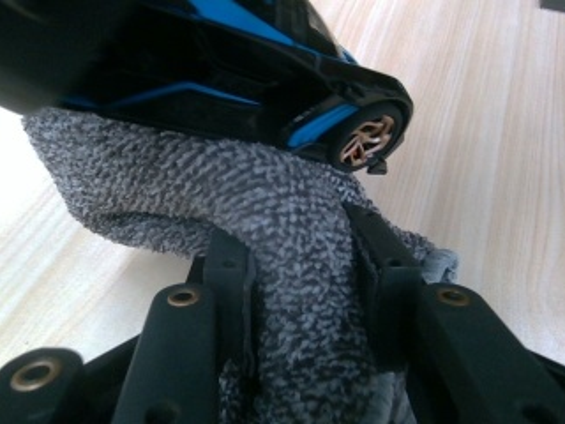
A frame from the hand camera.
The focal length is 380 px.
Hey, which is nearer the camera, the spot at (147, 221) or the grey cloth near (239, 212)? grey cloth near (239, 212)
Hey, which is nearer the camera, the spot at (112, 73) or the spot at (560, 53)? spot at (112, 73)
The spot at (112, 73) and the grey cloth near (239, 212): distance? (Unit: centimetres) 3.6
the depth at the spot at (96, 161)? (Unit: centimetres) 8.7
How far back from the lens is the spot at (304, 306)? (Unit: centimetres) 7.7
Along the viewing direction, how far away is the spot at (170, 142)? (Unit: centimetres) 8.3
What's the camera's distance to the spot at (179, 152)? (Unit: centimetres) 8.4
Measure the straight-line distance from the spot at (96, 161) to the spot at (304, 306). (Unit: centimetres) 5.8
